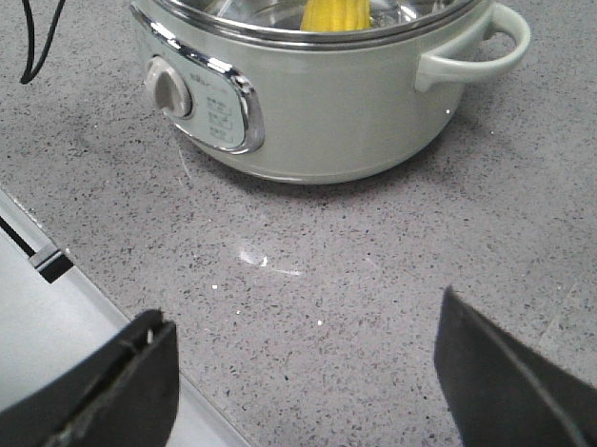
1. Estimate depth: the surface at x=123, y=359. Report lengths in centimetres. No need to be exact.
About 9cm.
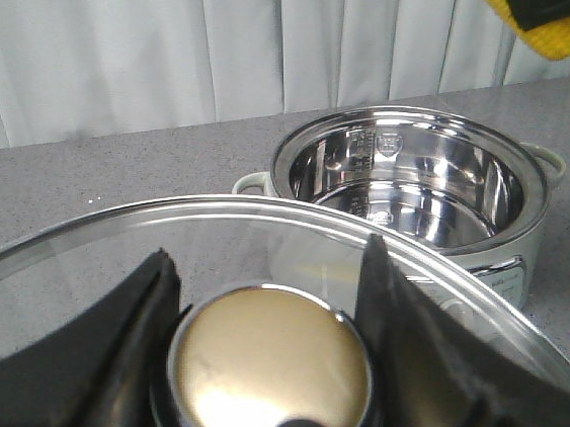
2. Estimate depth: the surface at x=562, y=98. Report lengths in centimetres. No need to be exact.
About 84cm.
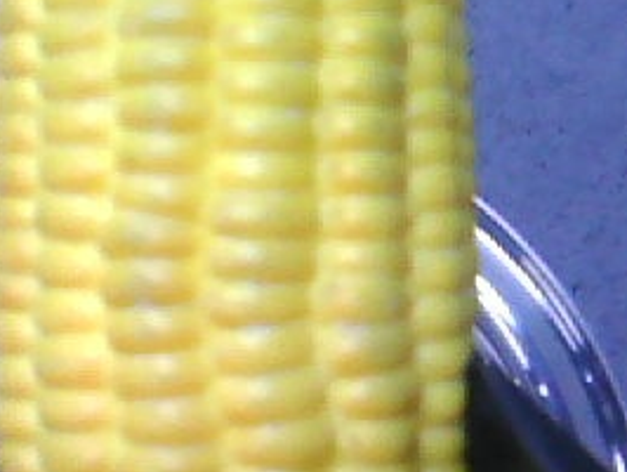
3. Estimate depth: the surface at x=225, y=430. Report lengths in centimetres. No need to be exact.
About 9cm.
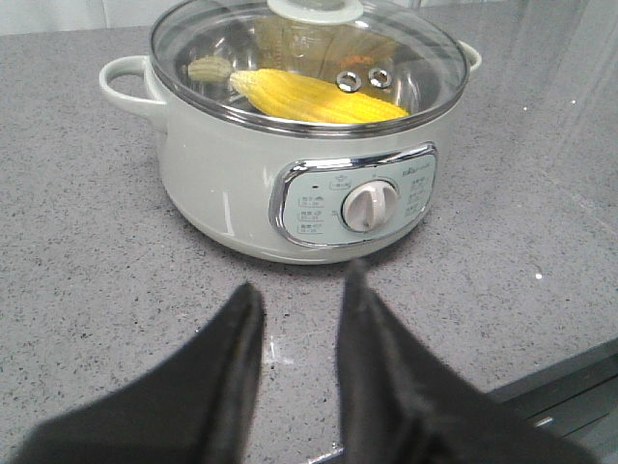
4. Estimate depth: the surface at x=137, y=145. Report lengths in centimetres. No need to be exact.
About 48cm.
